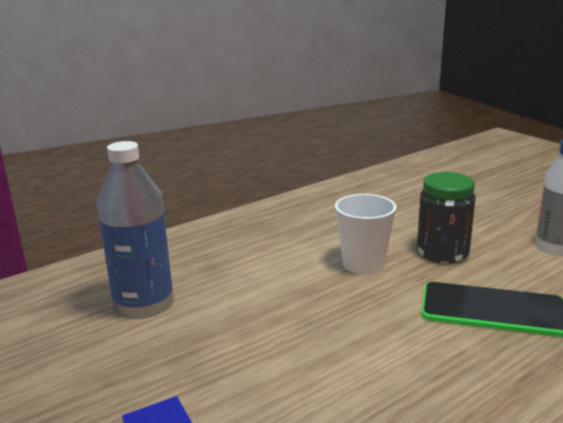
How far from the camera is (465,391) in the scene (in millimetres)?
564

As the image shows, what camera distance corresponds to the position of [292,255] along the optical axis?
81.1cm

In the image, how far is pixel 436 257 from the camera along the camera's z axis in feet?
2.537

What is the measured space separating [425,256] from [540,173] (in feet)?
1.288

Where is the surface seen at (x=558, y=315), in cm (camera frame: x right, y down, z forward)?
(29.1, 11.0, 65.4)

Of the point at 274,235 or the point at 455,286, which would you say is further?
the point at 274,235

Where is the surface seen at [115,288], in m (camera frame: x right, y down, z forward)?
(-0.178, 0.083, 0.680)

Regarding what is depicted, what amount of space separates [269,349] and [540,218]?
15.85 inches

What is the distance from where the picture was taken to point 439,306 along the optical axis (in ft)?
2.224

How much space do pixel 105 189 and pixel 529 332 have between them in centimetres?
45.8

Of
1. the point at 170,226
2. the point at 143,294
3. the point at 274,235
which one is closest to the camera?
the point at 143,294

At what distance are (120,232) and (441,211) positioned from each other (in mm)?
371

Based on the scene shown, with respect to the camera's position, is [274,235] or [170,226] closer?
[274,235]

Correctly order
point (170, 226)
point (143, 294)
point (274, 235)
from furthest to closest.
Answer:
1. point (170, 226)
2. point (274, 235)
3. point (143, 294)

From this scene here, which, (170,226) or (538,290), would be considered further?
(170,226)

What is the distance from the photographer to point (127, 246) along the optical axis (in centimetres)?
65.1

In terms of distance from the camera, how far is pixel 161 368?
0.608m

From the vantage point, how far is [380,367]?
0.599m

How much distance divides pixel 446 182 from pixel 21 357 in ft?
1.662

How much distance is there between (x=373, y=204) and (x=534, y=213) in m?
0.283

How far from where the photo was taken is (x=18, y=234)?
1675mm

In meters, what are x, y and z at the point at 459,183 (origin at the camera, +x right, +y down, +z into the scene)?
(0.214, -0.033, 0.751)

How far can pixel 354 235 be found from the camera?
73.6 cm
